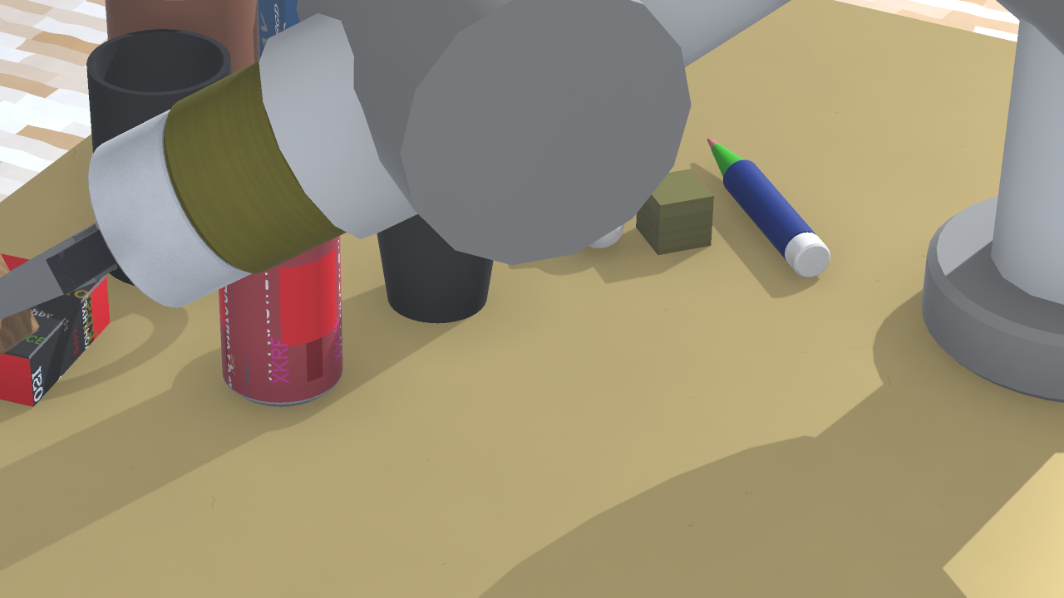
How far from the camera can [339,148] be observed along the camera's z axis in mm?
981

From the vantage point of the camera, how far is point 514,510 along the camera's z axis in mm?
1176

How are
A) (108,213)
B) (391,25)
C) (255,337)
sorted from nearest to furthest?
(391,25), (108,213), (255,337)

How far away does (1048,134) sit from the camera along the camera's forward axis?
121.9cm

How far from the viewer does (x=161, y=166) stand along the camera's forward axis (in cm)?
101.2

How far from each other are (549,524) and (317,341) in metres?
0.135

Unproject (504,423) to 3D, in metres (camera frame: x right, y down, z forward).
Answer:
(-0.012, 0.054, 1.230)

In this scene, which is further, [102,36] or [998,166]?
[102,36]

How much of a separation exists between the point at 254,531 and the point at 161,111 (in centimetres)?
21.5

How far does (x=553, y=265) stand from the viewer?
1342mm

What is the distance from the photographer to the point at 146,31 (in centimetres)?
131.5

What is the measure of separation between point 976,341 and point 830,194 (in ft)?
0.560

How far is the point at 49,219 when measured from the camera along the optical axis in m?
1.369

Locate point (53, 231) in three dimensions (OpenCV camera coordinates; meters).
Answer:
(-0.229, -0.032, 1.360)

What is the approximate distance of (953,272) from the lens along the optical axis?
1.276m

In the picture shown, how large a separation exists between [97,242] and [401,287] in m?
0.291

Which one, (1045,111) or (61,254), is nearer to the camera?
(61,254)

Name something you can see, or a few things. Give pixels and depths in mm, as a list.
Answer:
- cube (677, 214): 1343 mm
